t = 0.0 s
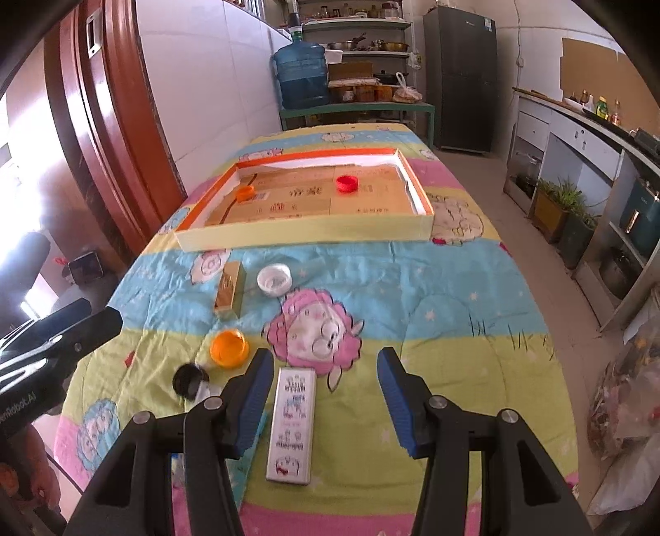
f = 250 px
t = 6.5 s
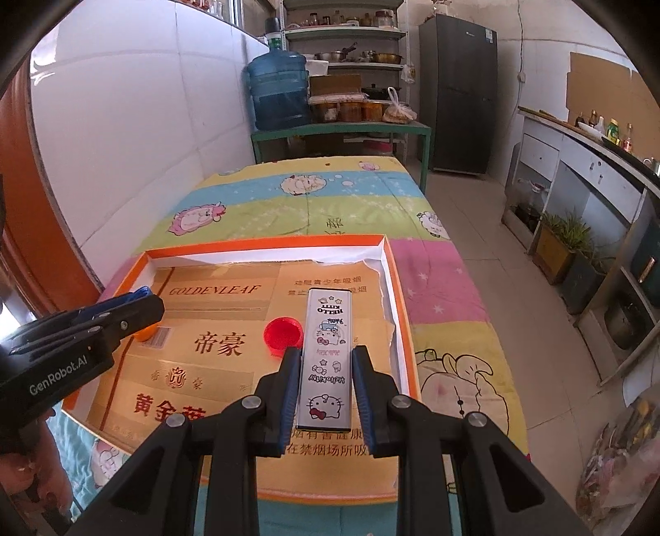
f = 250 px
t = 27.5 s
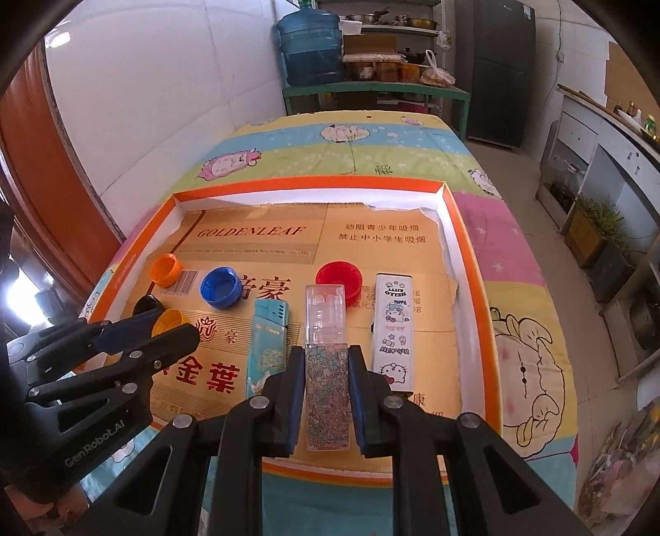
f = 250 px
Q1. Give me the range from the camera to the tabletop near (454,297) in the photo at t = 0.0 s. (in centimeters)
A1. 20.1 cm.

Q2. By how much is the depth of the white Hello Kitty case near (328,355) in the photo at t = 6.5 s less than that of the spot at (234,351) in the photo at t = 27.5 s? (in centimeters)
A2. 3.7 cm.

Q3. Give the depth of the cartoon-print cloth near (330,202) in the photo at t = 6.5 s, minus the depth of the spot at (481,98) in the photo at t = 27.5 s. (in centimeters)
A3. -87.5 cm.

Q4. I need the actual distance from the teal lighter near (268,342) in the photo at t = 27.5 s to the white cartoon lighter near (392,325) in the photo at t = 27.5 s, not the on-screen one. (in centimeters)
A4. 7.4 cm.

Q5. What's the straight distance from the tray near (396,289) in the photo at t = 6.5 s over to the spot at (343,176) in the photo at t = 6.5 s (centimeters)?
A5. 34.4 cm.

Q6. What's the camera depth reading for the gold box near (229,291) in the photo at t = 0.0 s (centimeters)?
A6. 21.2 cm.

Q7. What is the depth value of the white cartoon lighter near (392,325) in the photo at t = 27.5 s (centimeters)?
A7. 14.4 cm.

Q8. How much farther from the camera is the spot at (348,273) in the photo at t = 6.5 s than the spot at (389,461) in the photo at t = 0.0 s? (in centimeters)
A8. 13.0 cm.

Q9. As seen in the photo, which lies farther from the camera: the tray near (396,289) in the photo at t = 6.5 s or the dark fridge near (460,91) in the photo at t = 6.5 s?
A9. The dark fridge.

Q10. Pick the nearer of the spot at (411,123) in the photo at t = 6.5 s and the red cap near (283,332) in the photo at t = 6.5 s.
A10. The red cap near (283,332) in the photo at t = 6.5 s.

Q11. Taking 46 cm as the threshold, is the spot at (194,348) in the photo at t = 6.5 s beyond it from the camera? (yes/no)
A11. No.

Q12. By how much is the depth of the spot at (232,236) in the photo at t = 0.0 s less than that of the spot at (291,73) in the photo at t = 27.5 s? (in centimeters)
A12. 54.2 cm.

